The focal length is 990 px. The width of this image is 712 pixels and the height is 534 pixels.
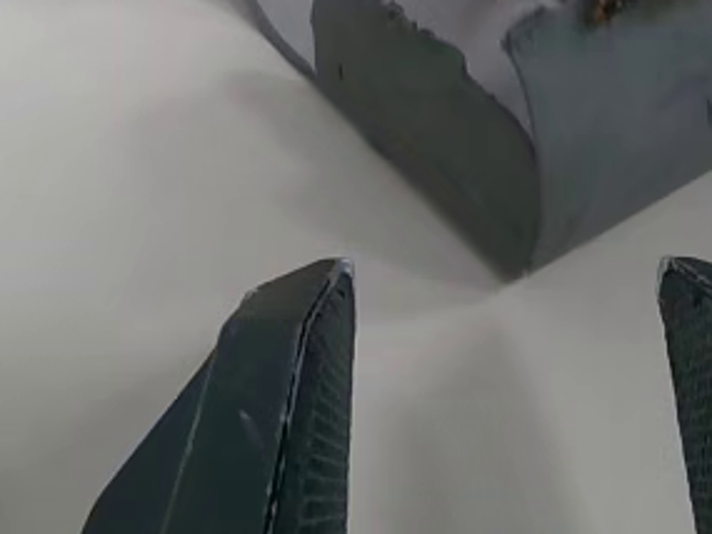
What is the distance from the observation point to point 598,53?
0.13 meters

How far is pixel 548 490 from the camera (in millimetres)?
112

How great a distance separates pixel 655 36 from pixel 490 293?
0.04 metres

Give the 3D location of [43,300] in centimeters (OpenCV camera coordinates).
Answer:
(-4.0, 0.4, 13.1)

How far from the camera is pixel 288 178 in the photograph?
0.14 meters

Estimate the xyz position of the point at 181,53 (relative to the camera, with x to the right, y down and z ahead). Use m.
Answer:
(-0.029, -0.035, 0.162)

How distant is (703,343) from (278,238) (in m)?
0.06

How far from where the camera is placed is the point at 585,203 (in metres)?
0.13

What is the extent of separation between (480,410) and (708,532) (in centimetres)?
3.1

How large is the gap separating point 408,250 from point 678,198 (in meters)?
0.04

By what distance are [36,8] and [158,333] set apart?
72 mm

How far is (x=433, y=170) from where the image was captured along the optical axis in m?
0.14

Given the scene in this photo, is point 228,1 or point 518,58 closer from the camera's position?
point 518,58

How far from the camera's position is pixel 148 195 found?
0.468 ft

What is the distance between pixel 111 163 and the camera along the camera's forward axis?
5.78 inches

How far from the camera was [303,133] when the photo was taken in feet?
0.49

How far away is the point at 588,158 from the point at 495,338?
27mm

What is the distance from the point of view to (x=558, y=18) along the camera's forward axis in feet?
0.42

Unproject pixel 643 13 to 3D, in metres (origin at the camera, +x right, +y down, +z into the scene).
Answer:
(0.040, -0.035, 0.132)
